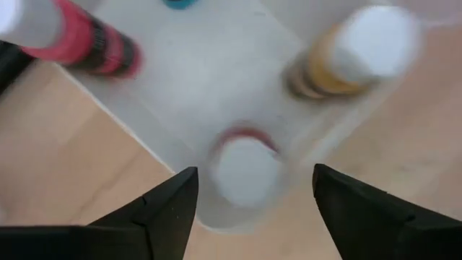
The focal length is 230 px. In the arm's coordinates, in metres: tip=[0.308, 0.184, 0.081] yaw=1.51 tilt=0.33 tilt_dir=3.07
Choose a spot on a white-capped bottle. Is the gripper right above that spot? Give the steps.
White-capped bottle: at (245, 170)
Spot straight below the gripper: (251, 166)
Gap right in the picture: about -0.004 m
Gap up in the picture: about -0.002 m
Picture right, in the arm's axes = (cos(yaw), sin(yaw)) = (cos(1.51), sin(1.51)) = (0.061, 0.998)
Picture up, in the arm's axes = (-sin(yaw), cos(yaw)) = (-0.998, 0.061)
Move = gap right * picture right + gap up * picture up = -0.004 * (0.061, 0.998) + (-0.002) * (-0.998, 0.061) = (0.002, -0.004) m
Goal = tip + move = (0.308, 0.184) + (0.002, -0.004) = (0.310, 0.180) m
Distance to move = sqrt(0.002^2 + (-0.004)^2) = 0.004 m
Lined up (within 0.02 m)? 0.004 < 0.02, so yes
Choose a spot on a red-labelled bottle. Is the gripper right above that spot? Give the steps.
Red-labelled bottle: at (68, 32)
Spot straight below the gripper: (251, 166)
Gap right in the picture: about -0.091 m
Gap up in the picture: about 0.069 m
Picture right, in the arm's axes = (cos(yaw), sin(yaw)) = (cos(1.51), sin(1.51)) = (0.061, 0.998)
Picture up, in the arm's axes = (-sin(yaw), cos(yaw)) = (-0.998, 0.061)
Move = gap right * picture right + gap up * picture up = -0.091 * (0.061, 0.998) + 0.069 * (-0.998, 0.061) = (-0.074, -0.087) m
Goal = tip + move = (0.308, 0.184) + (-0.074, -0.087) = (0.234, 0.097) m
Distance to move = sqrt((-0.074)^2 + (-0.087)^2) = 0.114 m
Lined up (within 0.02 m)? 0.114 >= 0.02, so no
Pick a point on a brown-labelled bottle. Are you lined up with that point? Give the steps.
Brown-labelled bottle: at (354, 61)
Spot straight below the gripper: (251, 166)
Gap right in the picture: about 0.037 m
Gap up in the picture: about 0.046 m
Picture right, in the arm's axes = (cos(yaw), sin(yaw)) = (cos(1.51), sin(1.51)) = (0.061, 0.998)
Picture up, in the arm's axes = (-sin(yaw), cos(yaw)) = (-0.998, 0.061)
Move = gap right * picture right + gap up * picture up = 0.037 * (0.061, 0.998) + 0.046 * (-0.998, 0.061) = (-0.044, 0.040) m
Goal = tip + move = (0.308, 0.184) + (-0.044, 0.040) = (0.264, 0.224) m
Distance to move = sqrt((-0.044)^2 + 0.040^2) = 0.059 m
Lined up (within 0.02 m)? 0.059 >= 0.02, so no
